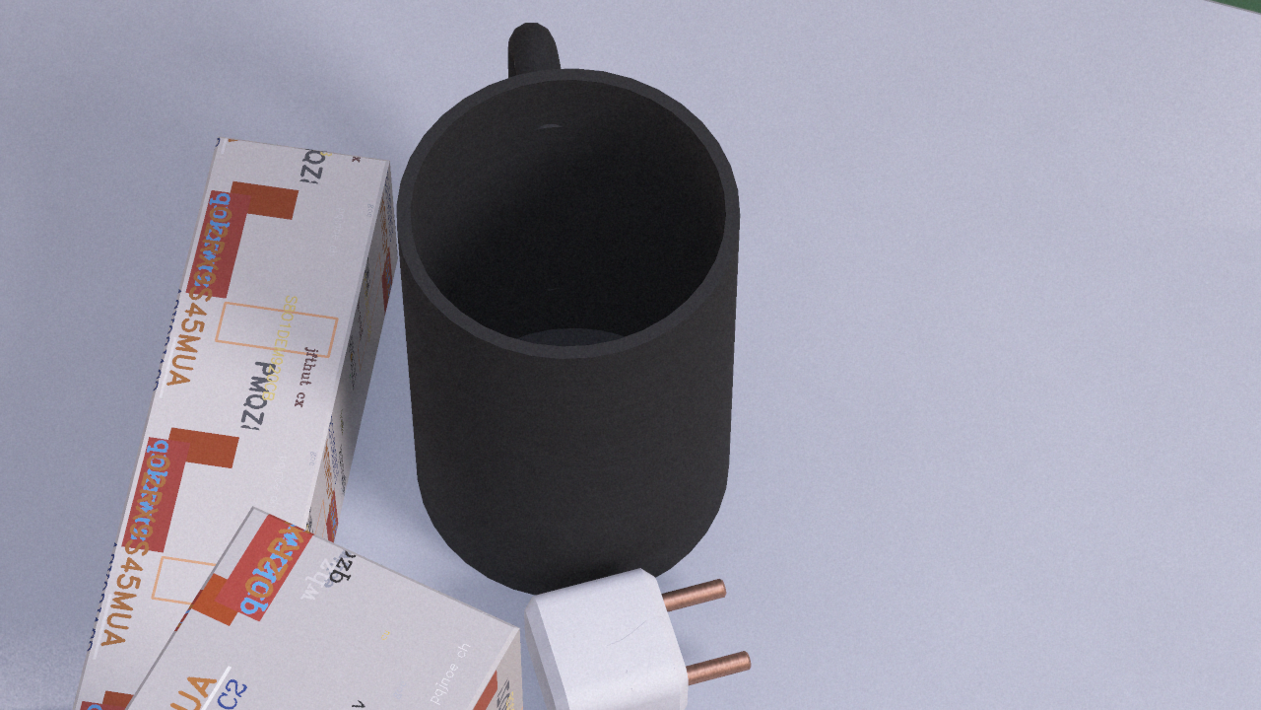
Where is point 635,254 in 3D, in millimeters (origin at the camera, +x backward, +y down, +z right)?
(-1009, -23, 1)

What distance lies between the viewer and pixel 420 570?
1.01 metres

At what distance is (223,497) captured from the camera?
974 mm

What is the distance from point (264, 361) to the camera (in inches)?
39.05

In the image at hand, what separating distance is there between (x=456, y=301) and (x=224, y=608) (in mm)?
198

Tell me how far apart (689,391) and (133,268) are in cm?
17.0

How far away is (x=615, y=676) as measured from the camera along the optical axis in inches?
38.44

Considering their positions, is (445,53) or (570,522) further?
(445,53)

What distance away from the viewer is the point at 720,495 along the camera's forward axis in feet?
3.34

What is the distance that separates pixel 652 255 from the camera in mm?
1005

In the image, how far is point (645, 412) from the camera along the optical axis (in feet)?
3.10

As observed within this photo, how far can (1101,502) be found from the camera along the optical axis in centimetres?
102.5

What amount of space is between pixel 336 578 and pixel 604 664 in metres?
0.16

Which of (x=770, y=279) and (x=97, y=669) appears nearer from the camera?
(x=97, y=669)

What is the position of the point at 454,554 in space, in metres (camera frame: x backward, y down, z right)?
(-1.017, 0.046, -0.040)

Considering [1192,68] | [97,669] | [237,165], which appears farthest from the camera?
[1192,68]

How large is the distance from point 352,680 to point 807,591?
0.22 meters
